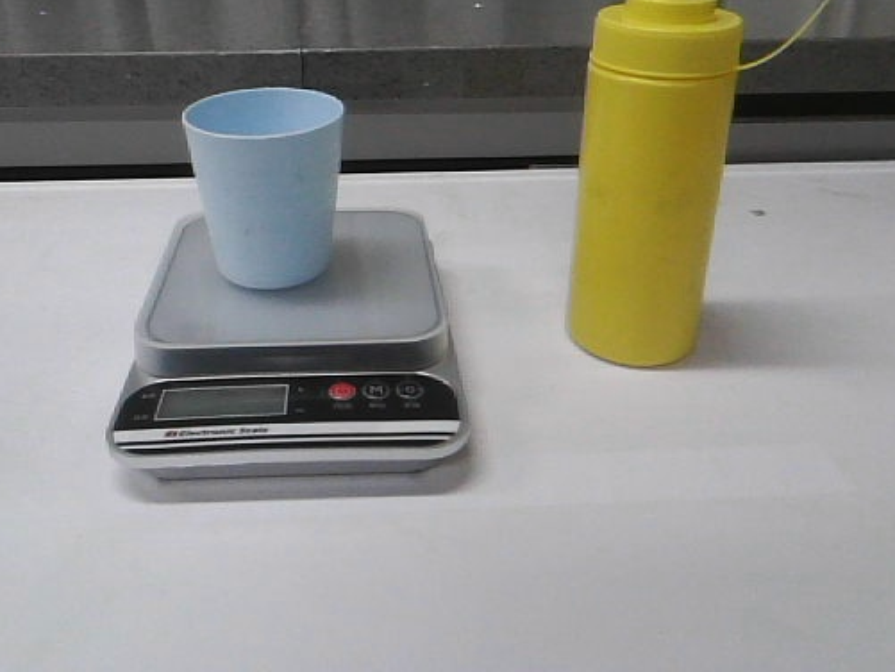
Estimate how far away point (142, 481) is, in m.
0.357
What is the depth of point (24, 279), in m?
0.524
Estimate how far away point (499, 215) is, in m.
0.598
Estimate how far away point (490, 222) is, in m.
0.589
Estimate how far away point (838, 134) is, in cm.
67.7
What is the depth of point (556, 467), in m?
0.362
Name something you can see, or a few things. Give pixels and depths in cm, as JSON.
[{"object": "grey stone counter ledge", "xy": [815, 20], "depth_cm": 122.7}]
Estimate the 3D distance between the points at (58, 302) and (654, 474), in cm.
33.0
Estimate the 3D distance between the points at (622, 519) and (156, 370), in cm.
20.3
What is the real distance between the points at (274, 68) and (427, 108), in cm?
12.0
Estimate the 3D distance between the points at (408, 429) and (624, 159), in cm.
15.1
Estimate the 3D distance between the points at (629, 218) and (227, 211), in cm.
18.2
